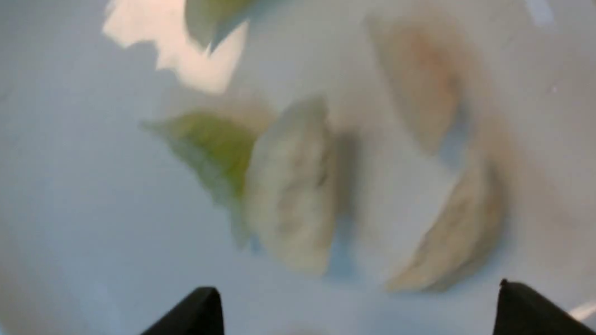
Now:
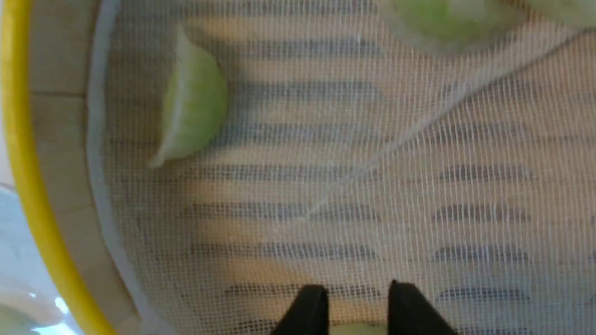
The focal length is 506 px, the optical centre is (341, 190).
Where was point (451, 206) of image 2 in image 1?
out of view
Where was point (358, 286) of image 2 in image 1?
out of view
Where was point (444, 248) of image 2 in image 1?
out of view
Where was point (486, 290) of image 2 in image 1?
out of view
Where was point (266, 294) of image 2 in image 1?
out of view
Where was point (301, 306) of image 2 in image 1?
on the gripper
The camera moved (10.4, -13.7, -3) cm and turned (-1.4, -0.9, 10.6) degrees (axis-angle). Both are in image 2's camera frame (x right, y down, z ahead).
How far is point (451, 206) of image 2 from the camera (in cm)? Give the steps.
In image 1: out of view, so can't triangulate
Depth ≈ 16.8 cm
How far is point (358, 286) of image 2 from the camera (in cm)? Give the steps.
In image 1: out of view, so can't triangulate
Depth ≈ 17.2 cm
